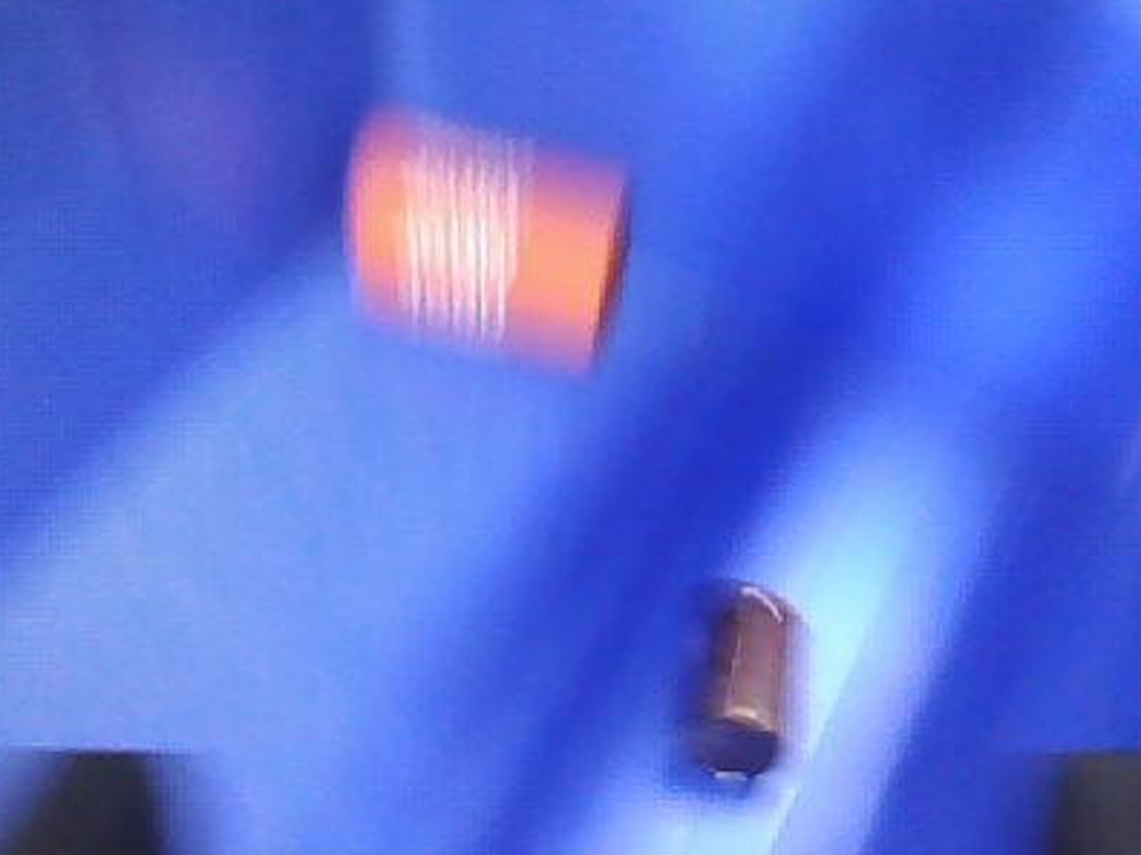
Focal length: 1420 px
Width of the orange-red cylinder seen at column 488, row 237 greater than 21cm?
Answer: No.
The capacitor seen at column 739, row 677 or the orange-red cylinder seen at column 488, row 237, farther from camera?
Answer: The orange-red cylinder.
